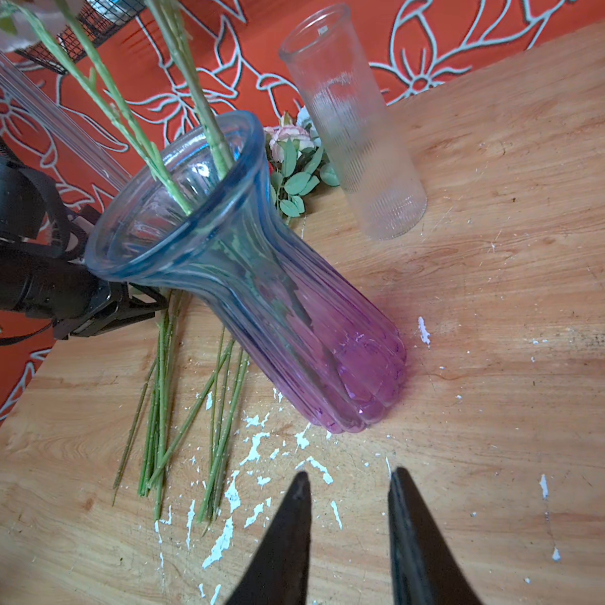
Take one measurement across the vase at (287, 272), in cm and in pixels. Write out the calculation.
Physical size ≈ 21.7 cm
Edge pixels: (140, 171), (405, 353)
Size in the image = √((405 - 140)² + (353 - 171)²) = 321 px
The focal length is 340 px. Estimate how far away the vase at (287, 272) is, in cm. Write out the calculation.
Depth = focal length · physical size / size in the image = 340 · 21.7 / 321 = 23.0 cm
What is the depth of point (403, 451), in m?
0.263
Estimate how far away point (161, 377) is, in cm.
40.9
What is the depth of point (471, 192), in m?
0.380
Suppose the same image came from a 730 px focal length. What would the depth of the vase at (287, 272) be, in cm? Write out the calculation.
Depth = focal length · physical size / size in the image = 730 · 21.7 / 321 = 49.3 cm
